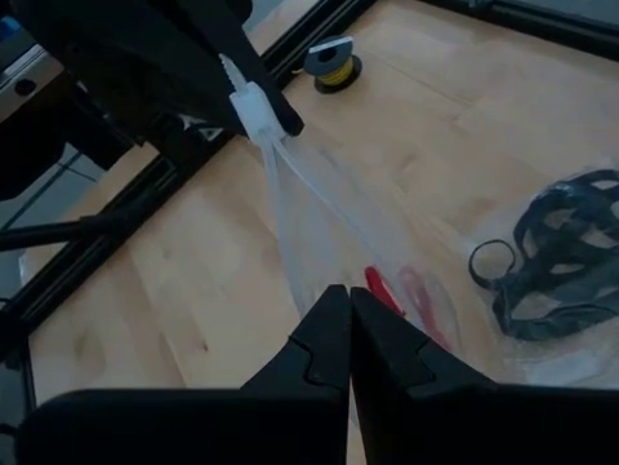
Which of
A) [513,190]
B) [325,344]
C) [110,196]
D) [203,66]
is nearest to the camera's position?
[325,344]

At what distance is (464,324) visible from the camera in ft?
1.110

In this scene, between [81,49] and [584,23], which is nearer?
[81,49]

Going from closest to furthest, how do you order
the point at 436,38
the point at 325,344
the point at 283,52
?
the point at 325,344 → the point at 436,38 → the point at 283,52

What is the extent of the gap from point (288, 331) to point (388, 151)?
217 millimetres

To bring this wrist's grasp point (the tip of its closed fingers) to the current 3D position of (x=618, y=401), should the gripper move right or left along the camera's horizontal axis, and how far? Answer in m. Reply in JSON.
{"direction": "right", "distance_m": 0.017}

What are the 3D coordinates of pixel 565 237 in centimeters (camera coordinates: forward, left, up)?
(33.1, -20.2, -0.4)

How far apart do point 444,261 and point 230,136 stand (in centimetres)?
36.0

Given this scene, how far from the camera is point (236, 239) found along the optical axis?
49.8 cm

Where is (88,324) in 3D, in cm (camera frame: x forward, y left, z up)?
(55.0, 29.5, -12.3)

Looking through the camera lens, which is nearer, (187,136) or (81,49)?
(81,49)

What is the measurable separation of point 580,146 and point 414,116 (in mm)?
164

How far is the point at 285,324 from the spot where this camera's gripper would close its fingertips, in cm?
31.4

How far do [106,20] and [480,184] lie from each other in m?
0.346

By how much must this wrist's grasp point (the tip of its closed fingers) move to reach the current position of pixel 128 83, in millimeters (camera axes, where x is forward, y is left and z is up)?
(38, 73, 72)

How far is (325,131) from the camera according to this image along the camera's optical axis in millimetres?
515

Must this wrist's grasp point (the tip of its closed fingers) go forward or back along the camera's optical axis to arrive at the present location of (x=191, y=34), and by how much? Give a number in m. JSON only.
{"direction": "forward", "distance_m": 0.018}

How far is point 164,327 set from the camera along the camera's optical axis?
0.486 metres

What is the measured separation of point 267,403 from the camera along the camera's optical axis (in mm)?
35

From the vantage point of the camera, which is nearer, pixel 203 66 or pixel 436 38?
pixel 203 66

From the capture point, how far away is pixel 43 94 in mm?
146

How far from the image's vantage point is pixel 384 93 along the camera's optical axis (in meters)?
0.500

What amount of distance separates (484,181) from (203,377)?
337 mm

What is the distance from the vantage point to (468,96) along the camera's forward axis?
44.2cm

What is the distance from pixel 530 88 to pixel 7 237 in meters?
0.620

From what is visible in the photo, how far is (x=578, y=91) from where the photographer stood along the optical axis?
1.274 feet

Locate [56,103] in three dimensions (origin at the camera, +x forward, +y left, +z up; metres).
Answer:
(0.153, 0.094, 0.048)
